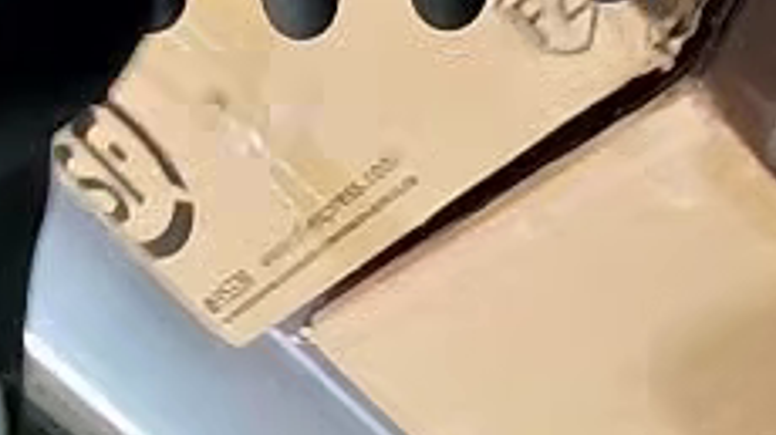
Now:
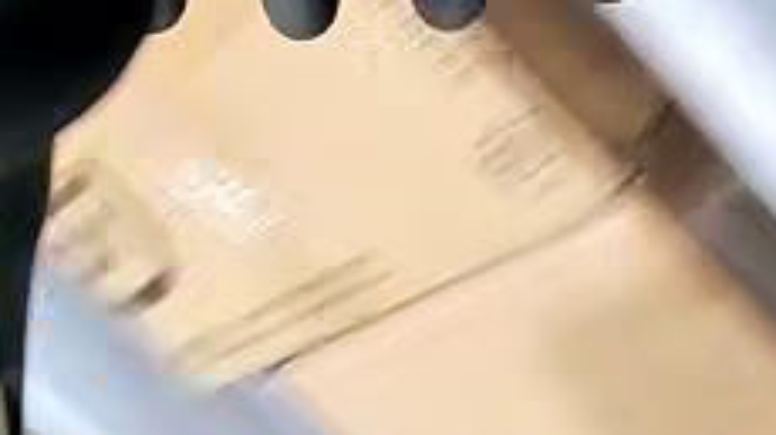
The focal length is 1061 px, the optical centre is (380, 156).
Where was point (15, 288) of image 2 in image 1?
on the gripper
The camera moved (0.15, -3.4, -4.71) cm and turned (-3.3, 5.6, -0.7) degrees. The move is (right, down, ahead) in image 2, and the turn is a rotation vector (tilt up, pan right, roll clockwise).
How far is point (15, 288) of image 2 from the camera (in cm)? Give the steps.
Match in image 1: it moves with the camera, so can't triangulate
Depth by eye ≈ 7.0 cm
